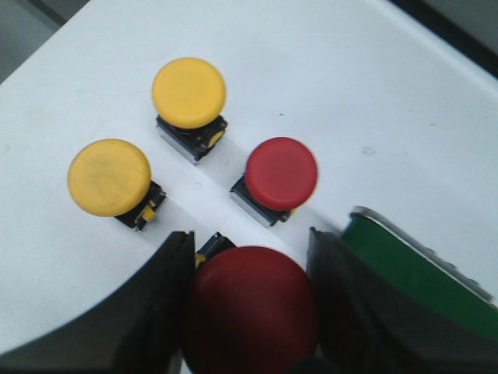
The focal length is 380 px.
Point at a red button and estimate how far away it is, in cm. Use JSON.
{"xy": [282, 167], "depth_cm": 19.3}
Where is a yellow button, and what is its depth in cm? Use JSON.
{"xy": [189, 91], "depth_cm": 19.7}
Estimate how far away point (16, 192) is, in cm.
24.6
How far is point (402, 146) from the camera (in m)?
0.287
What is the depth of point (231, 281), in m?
0.103
